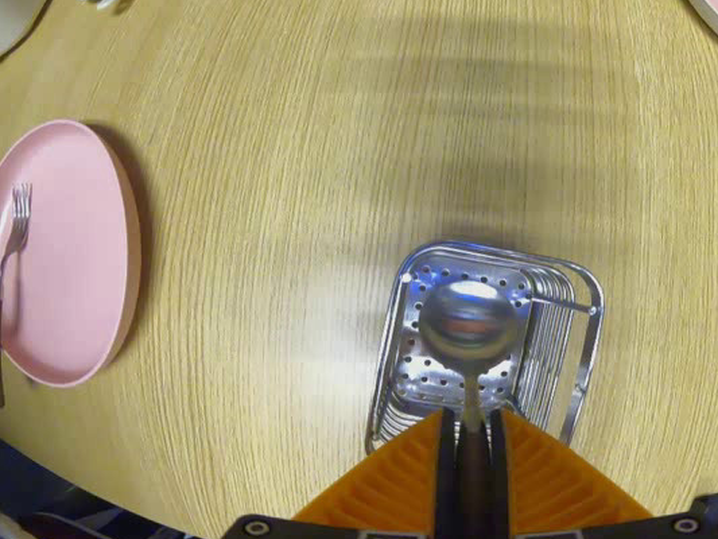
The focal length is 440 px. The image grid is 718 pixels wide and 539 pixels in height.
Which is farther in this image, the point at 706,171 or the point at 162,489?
the point at 162,489

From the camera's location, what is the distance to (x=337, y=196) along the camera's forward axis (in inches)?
9.70

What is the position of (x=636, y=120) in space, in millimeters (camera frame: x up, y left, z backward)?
(105, -165, -216)

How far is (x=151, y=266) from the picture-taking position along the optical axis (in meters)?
0.266

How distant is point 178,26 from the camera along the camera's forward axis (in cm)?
27.3

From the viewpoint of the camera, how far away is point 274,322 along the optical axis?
0.822ft

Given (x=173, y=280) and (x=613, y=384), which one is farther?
(x=173, y=280)

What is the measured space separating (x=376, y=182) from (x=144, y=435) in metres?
0.253

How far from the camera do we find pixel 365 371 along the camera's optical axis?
0.240 m

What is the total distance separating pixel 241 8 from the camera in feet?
0.866

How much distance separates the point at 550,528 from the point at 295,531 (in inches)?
2.08

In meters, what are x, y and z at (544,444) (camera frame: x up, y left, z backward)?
(-0.060, -0.050, -0.111)

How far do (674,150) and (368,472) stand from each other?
262 millimetres

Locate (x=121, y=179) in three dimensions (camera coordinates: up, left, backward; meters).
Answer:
(0.059, 0.154, -0.245)

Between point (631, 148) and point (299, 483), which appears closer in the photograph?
point (631, 148)

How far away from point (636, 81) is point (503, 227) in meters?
0.146

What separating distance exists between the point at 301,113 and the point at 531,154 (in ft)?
0.460

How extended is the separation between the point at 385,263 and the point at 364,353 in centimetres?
5.8

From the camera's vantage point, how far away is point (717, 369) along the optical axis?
7.99 inches

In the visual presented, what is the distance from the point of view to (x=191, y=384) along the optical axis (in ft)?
0.848

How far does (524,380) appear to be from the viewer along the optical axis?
0.220 meters
